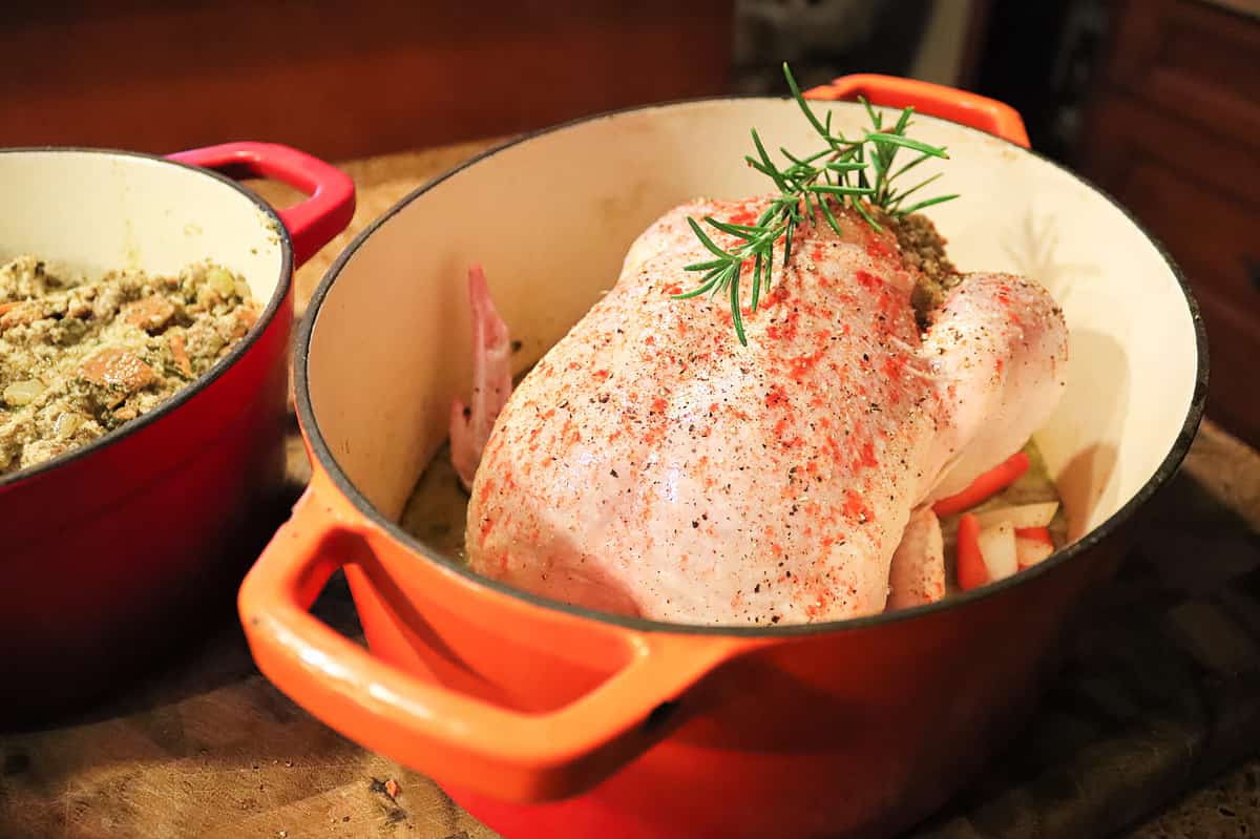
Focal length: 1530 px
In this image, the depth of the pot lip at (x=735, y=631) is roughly 0.414 metres.
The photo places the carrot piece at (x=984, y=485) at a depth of 0.627 metres.
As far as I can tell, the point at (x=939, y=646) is 0.432 metres from the camera.
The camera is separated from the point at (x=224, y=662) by 0.570 metres.
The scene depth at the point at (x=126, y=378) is 0.557 metres.
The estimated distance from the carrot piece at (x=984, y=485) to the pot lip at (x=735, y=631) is 0.245 metres.
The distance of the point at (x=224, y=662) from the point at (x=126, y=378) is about 0.111 metres.
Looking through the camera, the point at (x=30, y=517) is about 0.482 metres away.
